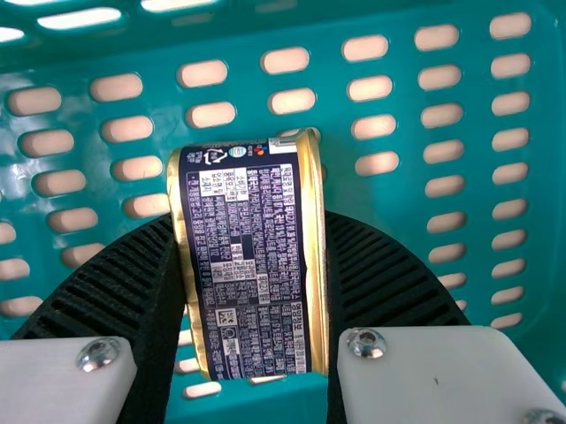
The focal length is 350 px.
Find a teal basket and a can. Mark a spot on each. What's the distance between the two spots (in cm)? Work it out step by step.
Teal basket: pixel (431, 97), depth ≈ 16.1 cm
Can: pixel (246, 202), depth ≈ 11.0 cm
Gap across the image ≈ 9.5 cm
Depth gap = 16.1 − 11.0 = 5.1 cm
Distance = √(gap across the image² + depth gap²) = √(9.5² + 5.1²) = 10.8 cm
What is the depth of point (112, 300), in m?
0.086
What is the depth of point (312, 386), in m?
0.194
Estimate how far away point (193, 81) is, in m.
0.147
